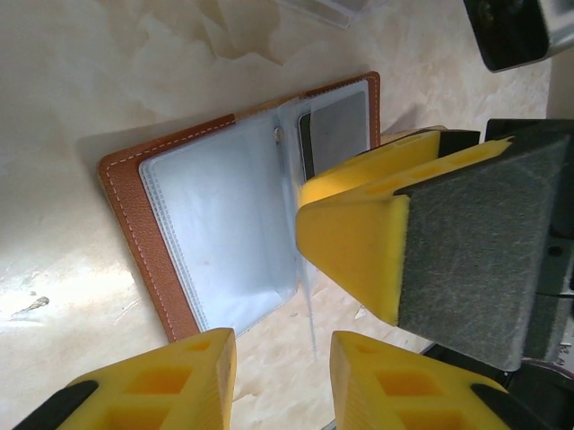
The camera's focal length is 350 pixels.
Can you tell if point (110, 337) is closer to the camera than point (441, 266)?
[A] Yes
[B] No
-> B
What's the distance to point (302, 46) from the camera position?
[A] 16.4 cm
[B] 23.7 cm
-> A
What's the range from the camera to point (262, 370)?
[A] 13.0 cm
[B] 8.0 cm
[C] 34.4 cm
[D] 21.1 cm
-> D
